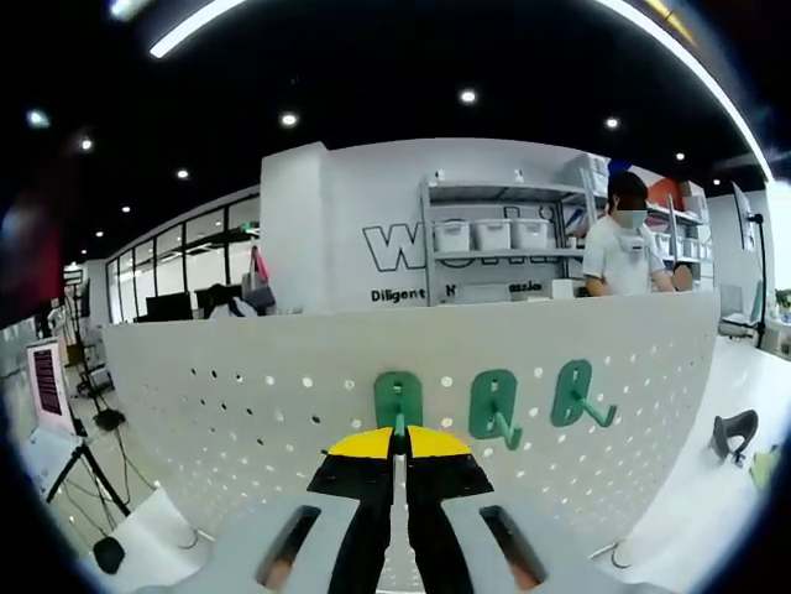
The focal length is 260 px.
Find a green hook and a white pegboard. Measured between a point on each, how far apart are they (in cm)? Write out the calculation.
Green hook: at (397, 402), depth ≈ 13.0 cm
White pegboard: at (247, 396), depth ≈ 14.3 cm
Offset in the image plane ≈ 9.9 cm
Depth offset = 14.3 − 13.0 = 1.3 cm
Total distance = √(offset in the image plane² + depth offset²) = √(9.9² + 1.3²) = 10.0 cm
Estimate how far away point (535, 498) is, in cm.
13.8
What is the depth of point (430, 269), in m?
2.021
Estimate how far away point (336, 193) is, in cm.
250.4
